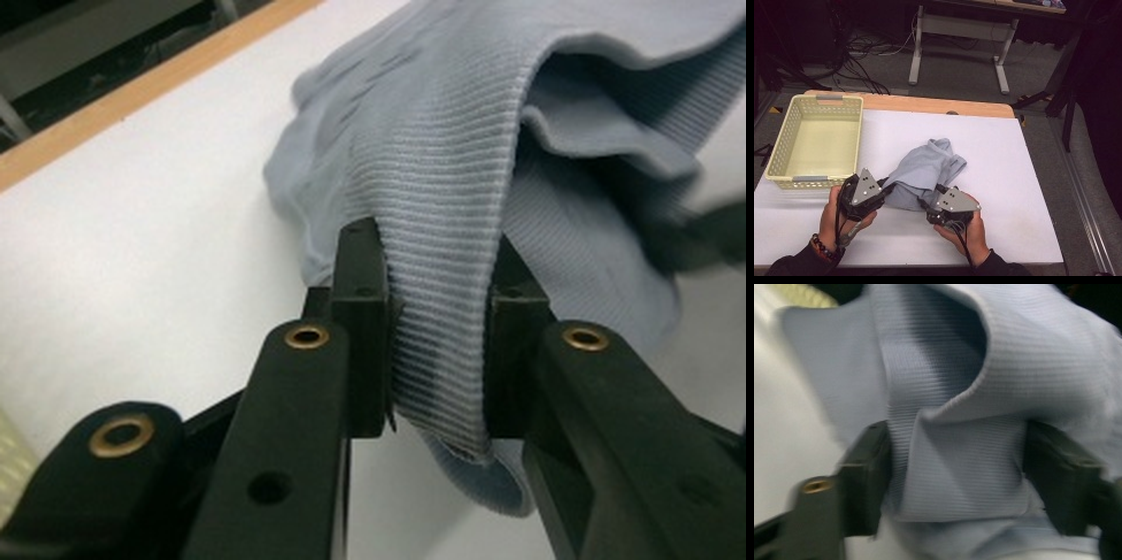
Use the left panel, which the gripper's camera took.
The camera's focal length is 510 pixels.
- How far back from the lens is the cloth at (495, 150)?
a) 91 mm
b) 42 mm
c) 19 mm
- a
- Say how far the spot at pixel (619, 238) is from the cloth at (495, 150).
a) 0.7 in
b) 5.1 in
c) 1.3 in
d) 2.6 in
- d
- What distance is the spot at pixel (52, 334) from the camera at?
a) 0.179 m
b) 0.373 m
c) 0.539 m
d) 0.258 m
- d
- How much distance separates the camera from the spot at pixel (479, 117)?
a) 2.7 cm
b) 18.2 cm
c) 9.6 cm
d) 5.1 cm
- c
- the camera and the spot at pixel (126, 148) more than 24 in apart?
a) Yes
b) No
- b
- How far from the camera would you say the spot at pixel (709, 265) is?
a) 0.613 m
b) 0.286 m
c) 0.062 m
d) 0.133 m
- d
